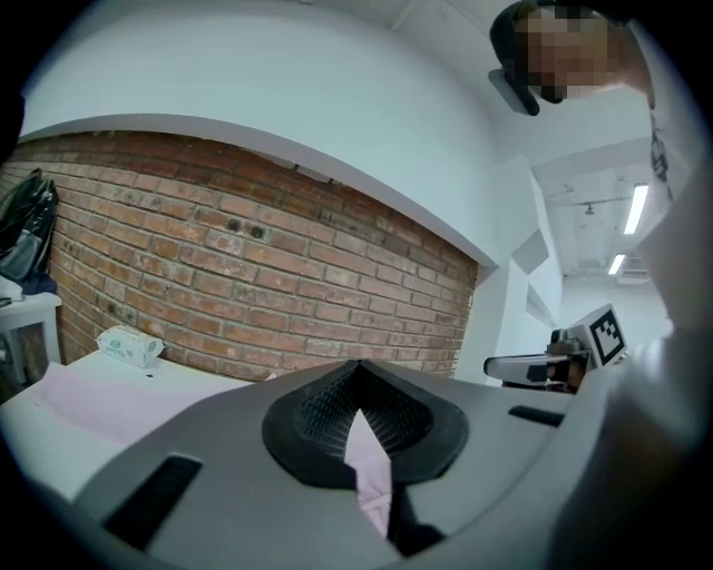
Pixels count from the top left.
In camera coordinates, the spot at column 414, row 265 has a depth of 65.3 cm.
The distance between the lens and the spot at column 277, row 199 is 44.3 cm.
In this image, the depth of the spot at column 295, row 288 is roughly 47.5 cm.
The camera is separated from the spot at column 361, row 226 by 55.5 cm.
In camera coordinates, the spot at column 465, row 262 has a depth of 80.2 cm.
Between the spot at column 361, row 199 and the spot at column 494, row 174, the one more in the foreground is the spot at column 361, row 199.
